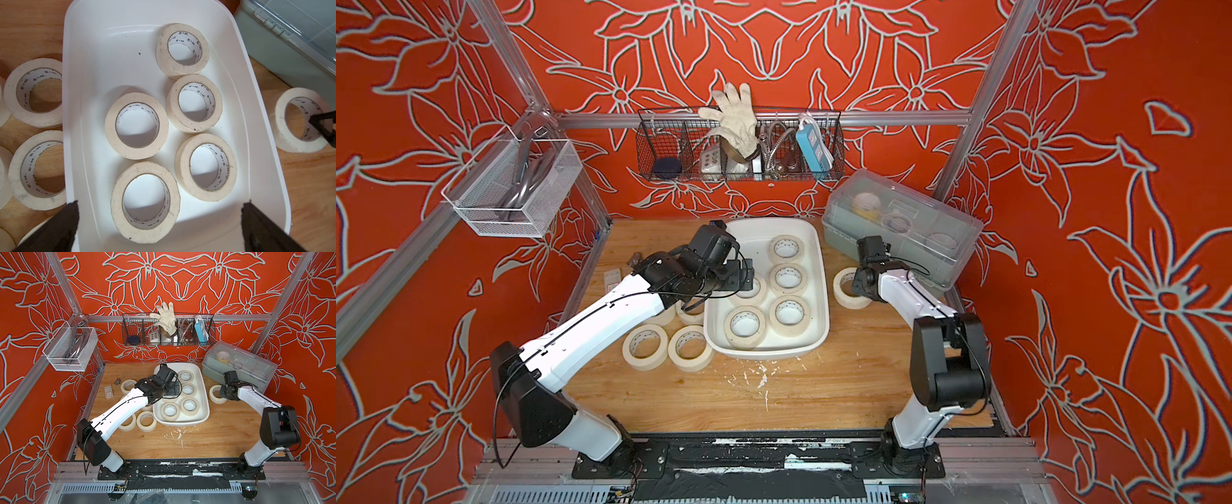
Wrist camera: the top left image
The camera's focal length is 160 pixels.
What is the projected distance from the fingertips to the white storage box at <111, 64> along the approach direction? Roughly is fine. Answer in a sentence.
Along the gripper's pointing direction, the white storage box at <111, 64> lies ahead of the fingertips by 30 cm.
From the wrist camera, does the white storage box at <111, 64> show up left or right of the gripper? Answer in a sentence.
For alignment with the white storage box at <111, 64>, the direction of travel is left.
